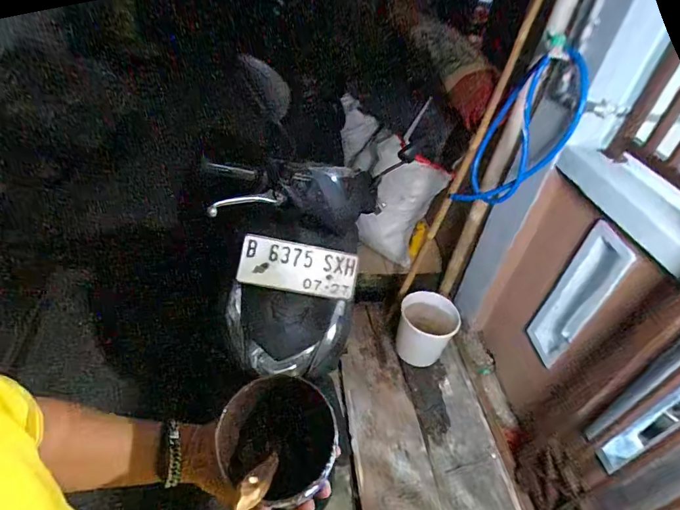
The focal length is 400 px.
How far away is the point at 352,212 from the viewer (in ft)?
3.49

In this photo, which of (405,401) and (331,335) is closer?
(331,335)

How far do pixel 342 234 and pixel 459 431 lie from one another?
3.363 ft

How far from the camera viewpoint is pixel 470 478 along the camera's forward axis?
1465 millimetres

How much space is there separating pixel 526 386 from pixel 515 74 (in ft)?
4.21

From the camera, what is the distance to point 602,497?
3.564ft

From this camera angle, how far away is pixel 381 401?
1642mm

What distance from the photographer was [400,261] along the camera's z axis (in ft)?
7.28

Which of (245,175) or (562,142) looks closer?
(245,175)

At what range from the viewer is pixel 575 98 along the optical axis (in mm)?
1261

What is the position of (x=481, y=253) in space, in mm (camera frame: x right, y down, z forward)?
(666, -8, 1882)

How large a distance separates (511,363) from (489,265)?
17.84 inches

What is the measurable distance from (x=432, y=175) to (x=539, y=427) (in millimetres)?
1231

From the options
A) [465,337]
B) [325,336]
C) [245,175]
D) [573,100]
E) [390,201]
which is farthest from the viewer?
[390,201]

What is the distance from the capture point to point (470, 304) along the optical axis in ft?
6.40

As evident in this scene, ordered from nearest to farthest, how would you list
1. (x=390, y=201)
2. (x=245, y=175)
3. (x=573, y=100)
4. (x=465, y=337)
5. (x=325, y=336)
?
1. (x=245, y=175)
2. (x=325, y=336)
3. (x=573, y=100)
4. (x=465, y=337)
5. (x=390, y=201)

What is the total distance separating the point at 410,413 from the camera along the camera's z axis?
1.61 metres

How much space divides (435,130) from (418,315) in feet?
2.95

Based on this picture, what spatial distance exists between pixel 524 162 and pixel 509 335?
795 mm

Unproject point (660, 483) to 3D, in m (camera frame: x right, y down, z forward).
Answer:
(0.786, 0.559, 0.980)

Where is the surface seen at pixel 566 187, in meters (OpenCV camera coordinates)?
(0.811, -0.241, 1.434)

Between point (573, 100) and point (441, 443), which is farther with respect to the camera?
point (441, 443)

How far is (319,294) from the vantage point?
965mm
